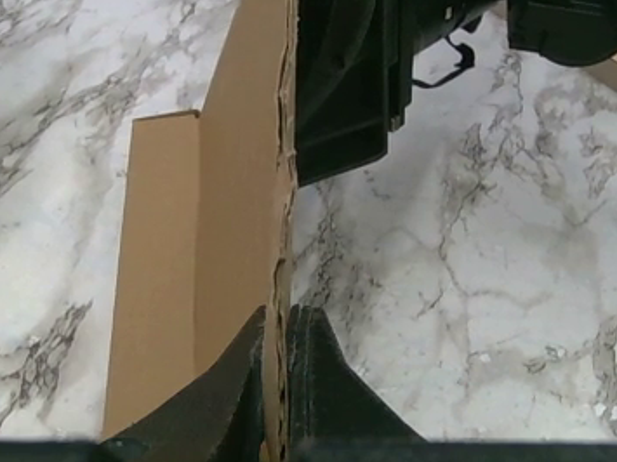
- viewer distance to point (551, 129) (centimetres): 51.5
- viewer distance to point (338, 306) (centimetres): 40.9
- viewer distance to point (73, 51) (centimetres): 54.8
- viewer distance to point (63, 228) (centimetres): 43.6
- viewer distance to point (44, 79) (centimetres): 52.5
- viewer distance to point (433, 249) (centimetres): 43.9
